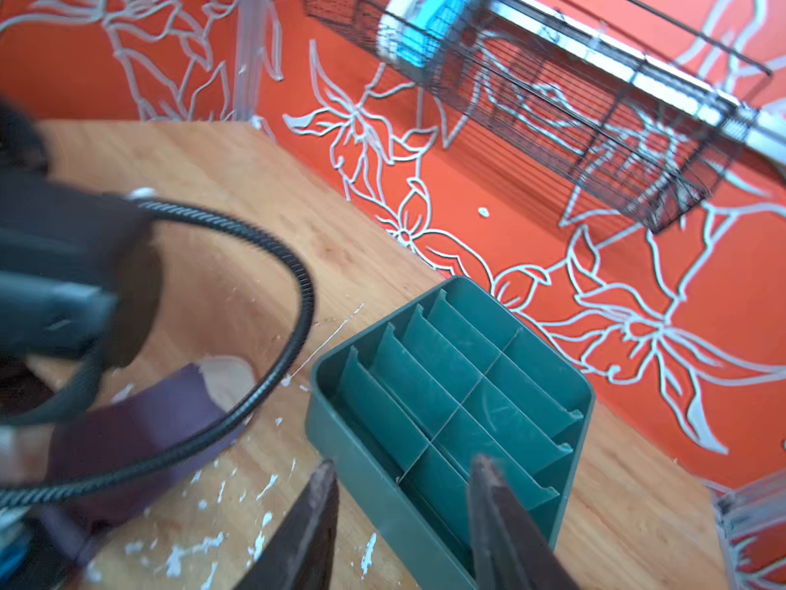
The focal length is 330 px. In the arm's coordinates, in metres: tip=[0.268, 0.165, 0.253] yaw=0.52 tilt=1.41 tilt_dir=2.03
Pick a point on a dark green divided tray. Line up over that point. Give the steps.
Dark green divided tray: pixel (424, 402)
Where the gripper would land: below the picture
Error right in the picture ≈ 0.104 m
Error up in the picture ≈ 0.179 m
Picture right, in the arm's axes = (cos(yaw), sin(yaw)) = (cos(0.52), sin(0.52)) = (0.868, 0.497)
Picture up, in the arm's axes = (-sin(yaw), cos(yaw)) = (-0.497, 0.868)
Move = error right × picture right + error up × picture up = 0.104 × (0.868, 0.497) + 0.179 × (-0.497, 0.868) = (0.001, 0.207) m
Target = tip + move = (0.268, 0.165) + (0.001, 0.207) = (0.269, 0.372) m
Length of the move = √(0.001² + 0.207²) = 0.207 m
Already lined up (within 0.02 m)? 0.207 ≥ 0.02, so no
